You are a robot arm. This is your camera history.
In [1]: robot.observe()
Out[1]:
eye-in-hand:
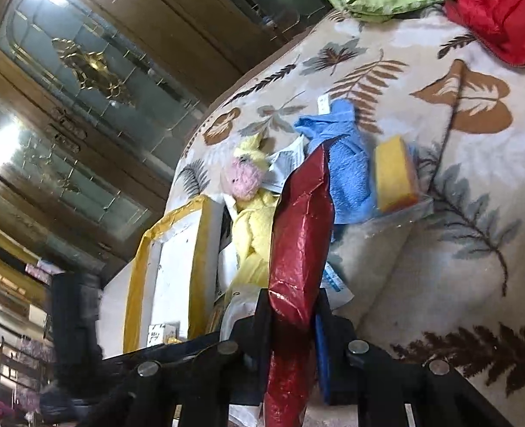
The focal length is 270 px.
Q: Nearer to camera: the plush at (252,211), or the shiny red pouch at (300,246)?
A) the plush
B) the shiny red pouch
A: B)
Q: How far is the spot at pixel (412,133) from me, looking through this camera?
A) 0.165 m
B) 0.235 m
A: B)
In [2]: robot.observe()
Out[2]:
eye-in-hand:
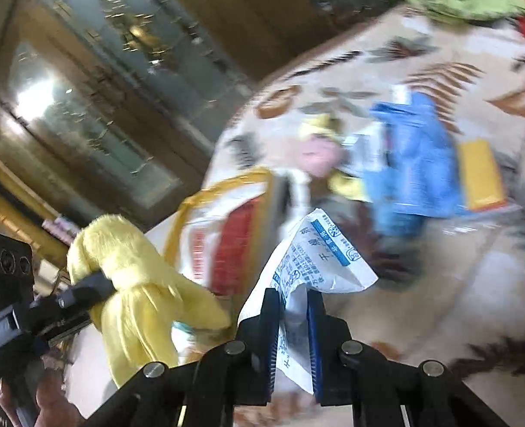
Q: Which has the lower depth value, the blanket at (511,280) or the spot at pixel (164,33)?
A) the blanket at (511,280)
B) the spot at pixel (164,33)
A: A)
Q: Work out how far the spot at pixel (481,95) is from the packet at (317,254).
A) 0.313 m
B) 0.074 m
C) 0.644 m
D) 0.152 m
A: A)
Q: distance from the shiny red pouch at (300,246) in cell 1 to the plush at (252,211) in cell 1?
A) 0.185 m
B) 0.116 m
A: A)
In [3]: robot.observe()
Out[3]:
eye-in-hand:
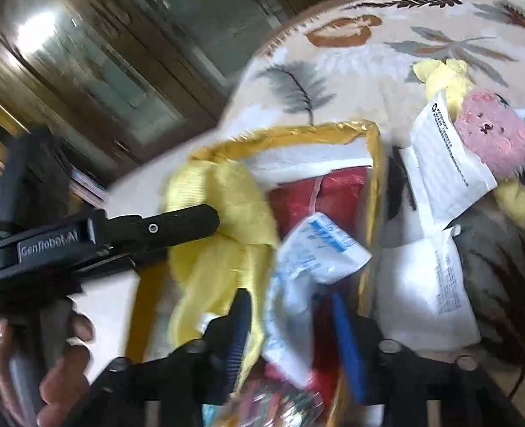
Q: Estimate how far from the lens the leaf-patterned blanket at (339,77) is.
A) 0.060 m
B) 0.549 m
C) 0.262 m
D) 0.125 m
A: C)
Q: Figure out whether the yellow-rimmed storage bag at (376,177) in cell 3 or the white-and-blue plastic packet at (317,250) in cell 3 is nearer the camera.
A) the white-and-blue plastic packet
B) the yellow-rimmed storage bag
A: A)
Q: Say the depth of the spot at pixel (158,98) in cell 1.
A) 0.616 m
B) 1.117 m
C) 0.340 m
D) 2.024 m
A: B)
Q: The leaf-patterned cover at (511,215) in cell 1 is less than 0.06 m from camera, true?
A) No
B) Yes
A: A)
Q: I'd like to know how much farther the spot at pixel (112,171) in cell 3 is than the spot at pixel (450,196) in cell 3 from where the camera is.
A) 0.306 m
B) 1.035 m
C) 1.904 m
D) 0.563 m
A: C)
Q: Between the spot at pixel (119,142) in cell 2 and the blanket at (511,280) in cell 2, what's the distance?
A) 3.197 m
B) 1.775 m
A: B)
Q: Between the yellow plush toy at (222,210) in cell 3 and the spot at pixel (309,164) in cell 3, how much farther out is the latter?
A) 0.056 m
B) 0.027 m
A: A)
